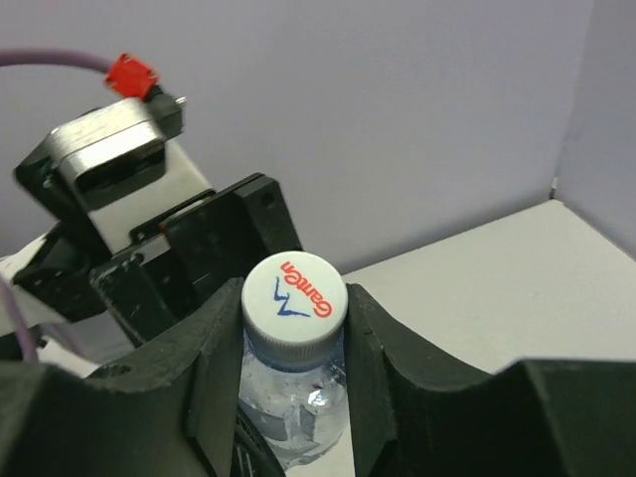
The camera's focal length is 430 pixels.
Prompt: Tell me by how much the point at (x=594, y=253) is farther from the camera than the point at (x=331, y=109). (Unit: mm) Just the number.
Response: 156

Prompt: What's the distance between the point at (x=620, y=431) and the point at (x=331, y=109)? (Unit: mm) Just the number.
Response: 647

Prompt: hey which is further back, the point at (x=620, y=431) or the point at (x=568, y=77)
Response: point at (x=568, y=77)

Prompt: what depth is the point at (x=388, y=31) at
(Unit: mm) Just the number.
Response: 598

